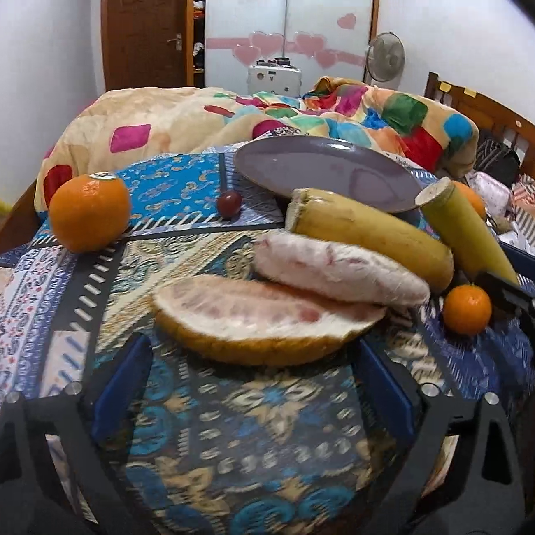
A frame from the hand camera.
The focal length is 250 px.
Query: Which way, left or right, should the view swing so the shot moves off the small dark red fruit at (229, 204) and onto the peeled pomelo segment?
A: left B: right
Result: B: right
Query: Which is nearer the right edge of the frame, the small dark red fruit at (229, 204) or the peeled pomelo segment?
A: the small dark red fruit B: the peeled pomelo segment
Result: B: the peeled pomelo segment
